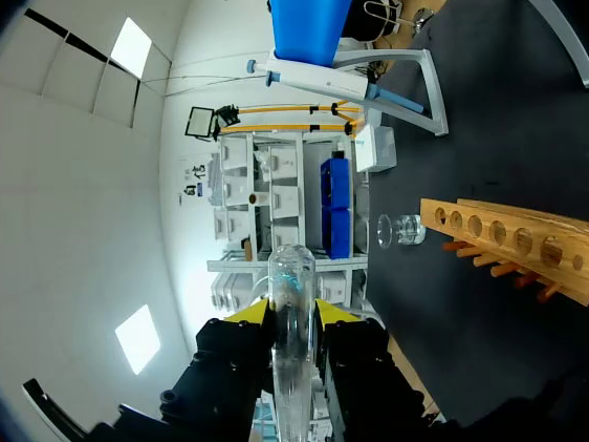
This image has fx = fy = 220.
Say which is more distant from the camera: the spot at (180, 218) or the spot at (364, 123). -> The spot at (180, 218)
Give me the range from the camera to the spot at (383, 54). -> 0.8 feet
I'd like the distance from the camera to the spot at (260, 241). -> 7.2 feet
